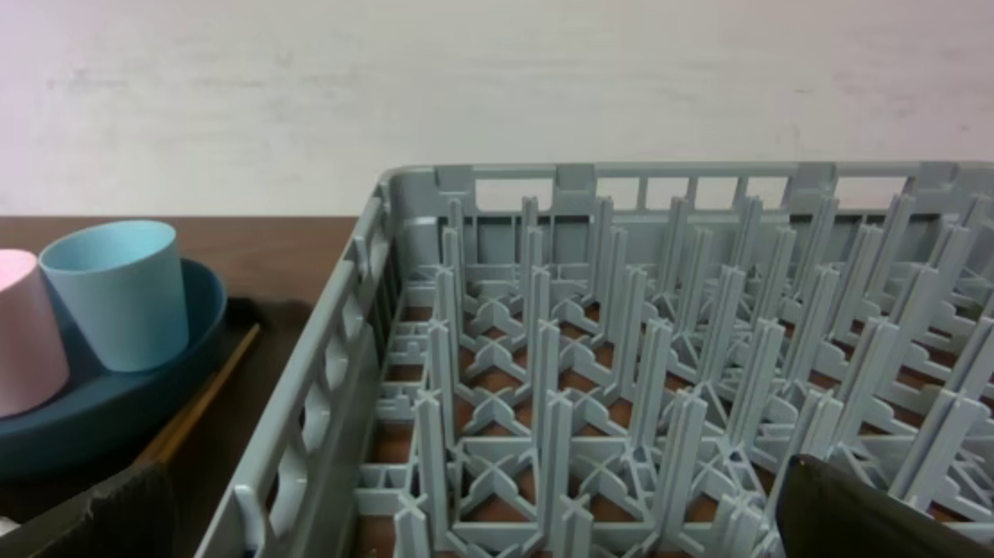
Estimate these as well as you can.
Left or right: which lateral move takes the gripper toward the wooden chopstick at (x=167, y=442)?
left
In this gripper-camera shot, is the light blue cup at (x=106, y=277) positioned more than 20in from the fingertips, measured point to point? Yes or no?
no
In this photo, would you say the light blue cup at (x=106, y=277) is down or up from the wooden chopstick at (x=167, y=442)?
up
